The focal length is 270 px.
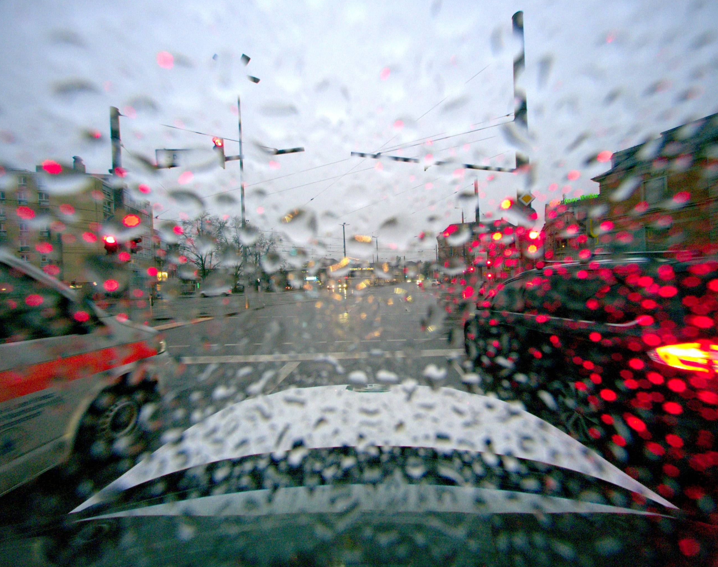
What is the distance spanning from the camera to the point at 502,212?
970 centimetres

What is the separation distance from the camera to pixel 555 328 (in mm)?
2685

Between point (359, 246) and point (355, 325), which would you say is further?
point (359, 246)

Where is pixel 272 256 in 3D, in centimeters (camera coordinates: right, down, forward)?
(-2394, -741, 7552)

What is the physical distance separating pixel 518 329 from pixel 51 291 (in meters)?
4.57

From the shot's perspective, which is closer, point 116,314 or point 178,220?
point 116,314

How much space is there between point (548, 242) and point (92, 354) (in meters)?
11.3

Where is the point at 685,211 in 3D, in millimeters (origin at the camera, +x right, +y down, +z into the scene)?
(27037, -5864, 21778)

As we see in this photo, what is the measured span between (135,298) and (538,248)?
10.9 m

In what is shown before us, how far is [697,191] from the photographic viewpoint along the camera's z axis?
69.5 feet

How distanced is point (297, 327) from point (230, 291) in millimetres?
38178

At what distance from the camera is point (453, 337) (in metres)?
7.22

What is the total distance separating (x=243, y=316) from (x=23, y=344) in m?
11.9

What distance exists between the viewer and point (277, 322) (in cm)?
1080

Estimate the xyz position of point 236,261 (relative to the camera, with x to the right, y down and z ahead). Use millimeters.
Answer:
(-32343, -5809, 72399)

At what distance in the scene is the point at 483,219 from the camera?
9975 millimetres

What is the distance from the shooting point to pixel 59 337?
2035mm

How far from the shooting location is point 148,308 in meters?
2.64

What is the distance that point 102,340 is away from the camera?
2329mm

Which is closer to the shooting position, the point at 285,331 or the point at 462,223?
the point at 285,331

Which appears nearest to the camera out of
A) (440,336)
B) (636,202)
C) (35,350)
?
(35,350)

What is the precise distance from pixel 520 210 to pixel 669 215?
81.7 feet

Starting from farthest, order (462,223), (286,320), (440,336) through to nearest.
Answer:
(286,320) → (462,223) → (440,336)
